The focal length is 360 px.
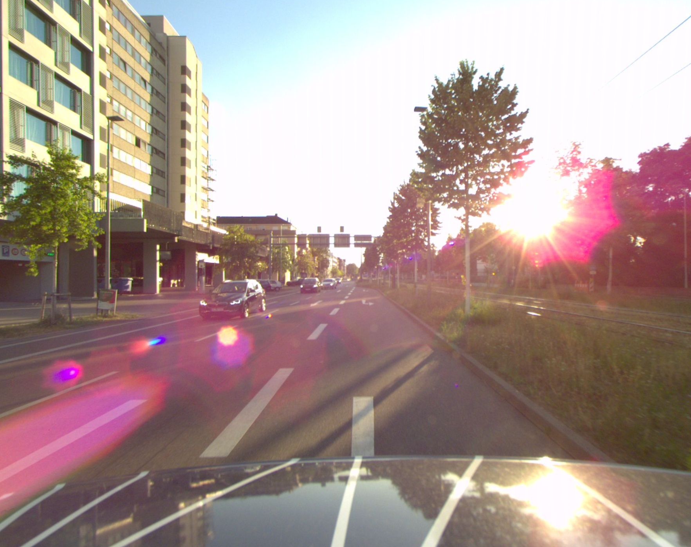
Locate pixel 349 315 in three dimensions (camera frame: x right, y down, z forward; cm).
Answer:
(22, 180, 1540)

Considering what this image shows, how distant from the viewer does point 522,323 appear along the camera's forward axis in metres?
9.47

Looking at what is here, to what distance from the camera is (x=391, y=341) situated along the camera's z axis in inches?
359

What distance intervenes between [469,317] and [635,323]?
17.3ft

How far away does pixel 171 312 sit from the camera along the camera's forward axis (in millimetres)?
18975

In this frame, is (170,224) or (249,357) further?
(170,224)

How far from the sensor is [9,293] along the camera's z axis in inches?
951

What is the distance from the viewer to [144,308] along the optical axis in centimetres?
2041

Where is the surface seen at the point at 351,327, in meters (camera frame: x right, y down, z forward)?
(0.22, 1.79, 11.86)

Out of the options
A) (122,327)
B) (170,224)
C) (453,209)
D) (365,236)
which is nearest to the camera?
(453,209)

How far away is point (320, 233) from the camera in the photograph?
1871 inches

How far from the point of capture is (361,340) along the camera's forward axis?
373 inches

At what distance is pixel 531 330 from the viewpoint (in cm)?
840

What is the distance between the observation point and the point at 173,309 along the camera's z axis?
20.5 metres

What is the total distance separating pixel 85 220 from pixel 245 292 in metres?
6.38

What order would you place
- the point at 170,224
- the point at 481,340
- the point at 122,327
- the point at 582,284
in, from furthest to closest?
the point at 582,284 > the point at 170,224 > the point at 122,327 > the point at 481,340

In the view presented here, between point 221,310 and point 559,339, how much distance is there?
38.3ft

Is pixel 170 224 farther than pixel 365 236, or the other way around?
pixel 365 236

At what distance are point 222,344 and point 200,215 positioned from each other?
54809 millimetres

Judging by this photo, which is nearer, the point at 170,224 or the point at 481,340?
the point at 481,340

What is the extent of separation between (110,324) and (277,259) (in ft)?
116

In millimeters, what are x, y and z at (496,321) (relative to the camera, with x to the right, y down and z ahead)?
(4304, 1369, 9959)

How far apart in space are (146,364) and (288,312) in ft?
33.3
